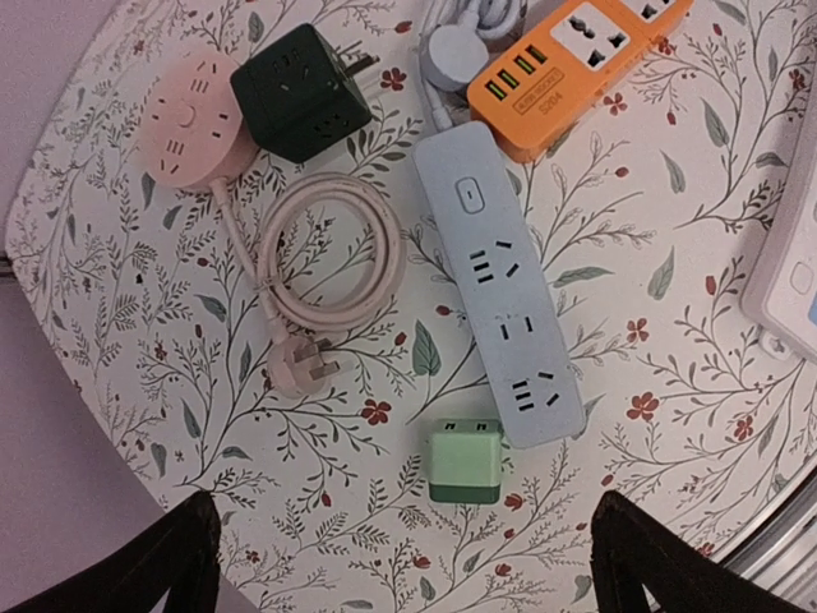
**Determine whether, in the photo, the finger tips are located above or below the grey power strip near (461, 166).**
below

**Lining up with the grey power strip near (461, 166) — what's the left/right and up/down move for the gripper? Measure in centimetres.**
2.8 right, then 5.8 up

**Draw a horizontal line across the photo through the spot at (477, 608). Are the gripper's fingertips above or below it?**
above

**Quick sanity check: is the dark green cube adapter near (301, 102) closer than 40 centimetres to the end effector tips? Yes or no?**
yes

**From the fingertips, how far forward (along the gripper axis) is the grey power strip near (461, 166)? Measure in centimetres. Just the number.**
16.2

